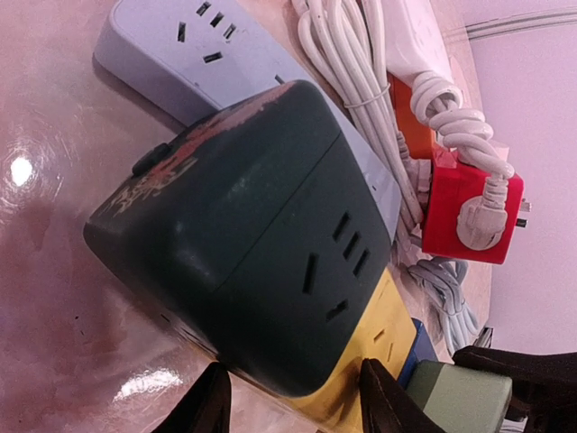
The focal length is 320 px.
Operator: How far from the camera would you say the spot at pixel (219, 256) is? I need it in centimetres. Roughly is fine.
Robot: roughly 5 cm
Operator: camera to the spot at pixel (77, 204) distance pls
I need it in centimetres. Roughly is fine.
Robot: roughly 9 cm
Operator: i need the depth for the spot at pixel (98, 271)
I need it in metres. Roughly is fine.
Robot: roughly 0.09 m
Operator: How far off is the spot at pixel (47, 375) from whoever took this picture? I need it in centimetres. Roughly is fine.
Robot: roughly 8 cm
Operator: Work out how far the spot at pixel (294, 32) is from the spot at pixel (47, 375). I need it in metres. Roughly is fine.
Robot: roughly 0.20 m
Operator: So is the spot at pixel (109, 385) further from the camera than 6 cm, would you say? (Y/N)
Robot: Y
